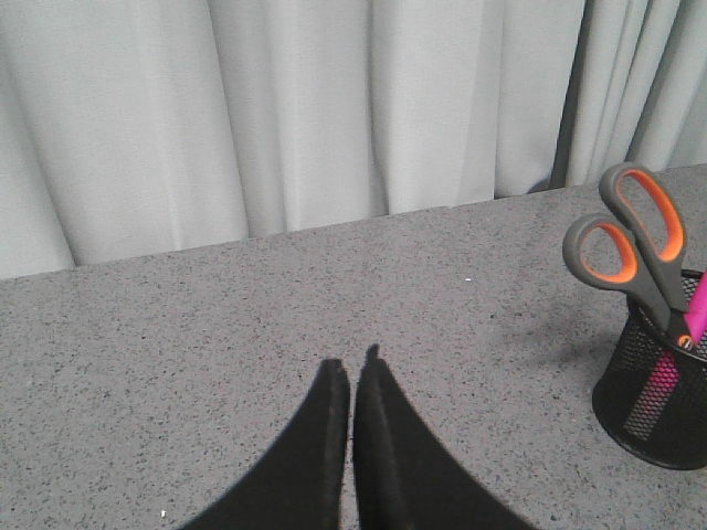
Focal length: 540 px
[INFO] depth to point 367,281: 48.8 centimetres
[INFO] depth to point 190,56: 42.0 centimetres
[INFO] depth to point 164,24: 39.5 centimetres
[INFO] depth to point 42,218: 46.6 centimetres
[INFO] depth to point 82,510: 31.1 centimetres
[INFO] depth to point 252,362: 40.5 centimetres
